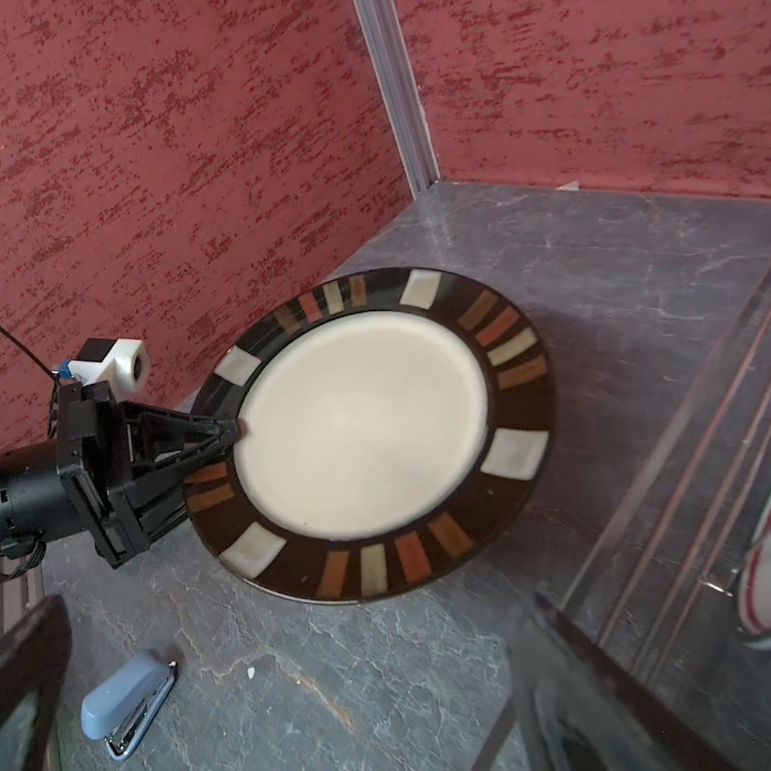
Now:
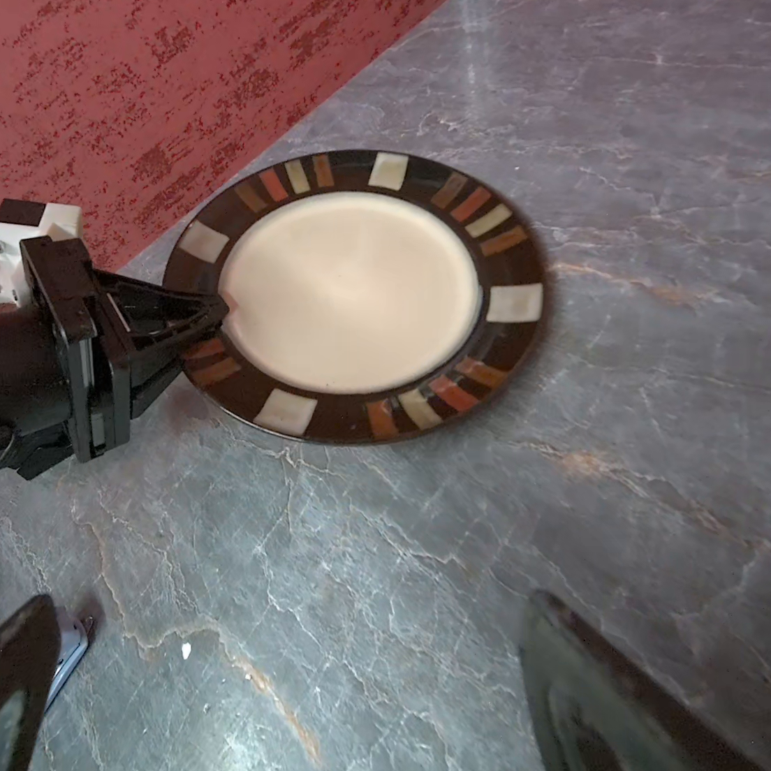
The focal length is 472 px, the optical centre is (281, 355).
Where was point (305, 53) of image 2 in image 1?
[311, 245]
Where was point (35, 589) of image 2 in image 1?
[125, 647]
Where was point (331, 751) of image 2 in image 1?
[361, 720]
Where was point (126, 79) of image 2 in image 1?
[186, 272]
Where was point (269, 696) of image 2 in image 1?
[315, 692]
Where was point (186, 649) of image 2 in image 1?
[250, 671]
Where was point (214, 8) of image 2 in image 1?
[247, 223]
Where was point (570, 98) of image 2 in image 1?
[494, 271]
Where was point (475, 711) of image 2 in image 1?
[456, 675]
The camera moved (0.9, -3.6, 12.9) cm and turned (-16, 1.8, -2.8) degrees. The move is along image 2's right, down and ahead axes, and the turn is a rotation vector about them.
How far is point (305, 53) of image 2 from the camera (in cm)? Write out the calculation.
In image 1: (311, 245)
Lens distortion: small, but non-square pixels can throw off triangulation
Depth by eye: about 50.9 cm
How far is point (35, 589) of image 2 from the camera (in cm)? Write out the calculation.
In image 1: (125, 647)
Lens distortion: small, but non-square pixels can throw off triangulation
Depth by eye: about 30.4 cm
